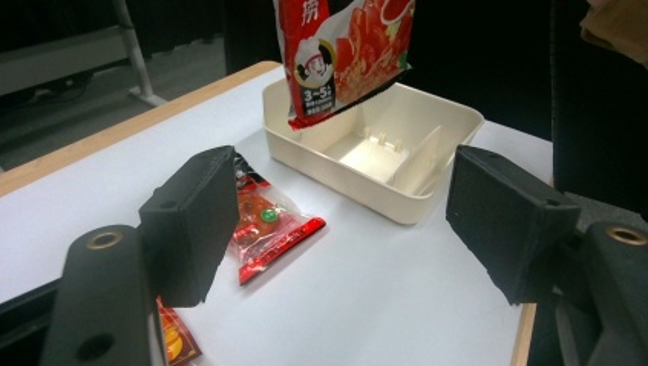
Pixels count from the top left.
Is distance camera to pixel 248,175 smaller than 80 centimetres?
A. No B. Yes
B
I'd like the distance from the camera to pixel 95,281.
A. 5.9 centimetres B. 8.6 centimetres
A
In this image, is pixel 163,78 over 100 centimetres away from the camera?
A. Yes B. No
A
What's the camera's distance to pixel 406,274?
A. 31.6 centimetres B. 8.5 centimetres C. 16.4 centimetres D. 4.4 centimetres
A
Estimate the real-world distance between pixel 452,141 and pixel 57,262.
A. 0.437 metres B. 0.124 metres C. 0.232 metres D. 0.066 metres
A
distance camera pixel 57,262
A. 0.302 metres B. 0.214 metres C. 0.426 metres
A
